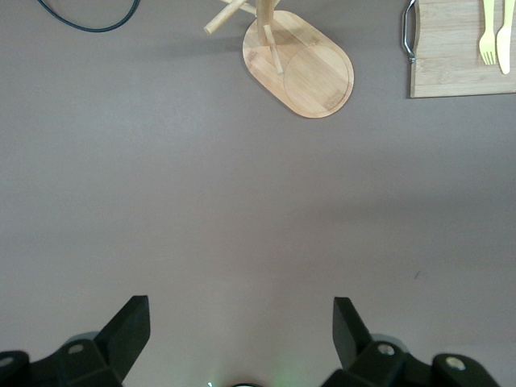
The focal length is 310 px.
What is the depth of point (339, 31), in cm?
56.1
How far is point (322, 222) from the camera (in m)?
0.632
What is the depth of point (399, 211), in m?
0.625
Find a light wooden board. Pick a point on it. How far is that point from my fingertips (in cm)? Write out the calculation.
Where the fingertips would meet: pixel (240, 315), depth ≈ 16.4 cm
Light wooden board: pixel (314, 86), depth ≈ 57.2 cm
Ahead = object depth - fingertip depth = 57.2 - 16.4 = 40.8 cm
Right of the fingertips ≈ 11.0 cm
Down from the fingertips ≈ -26.5 cm
Total distance = √(ahead² + right² + down²) = √(40.8² + 11.0² + (-26.5)²) = 49.9 cm
